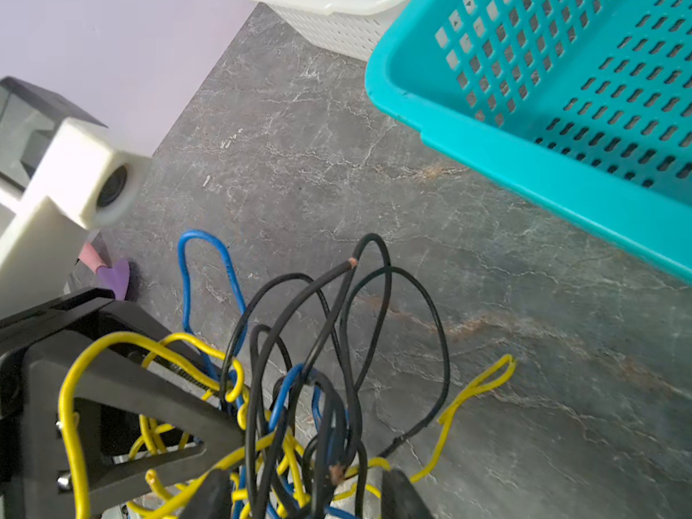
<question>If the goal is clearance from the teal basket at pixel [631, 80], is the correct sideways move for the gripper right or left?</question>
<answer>Left</answer>
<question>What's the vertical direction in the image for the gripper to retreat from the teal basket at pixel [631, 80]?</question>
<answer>Down</answer>
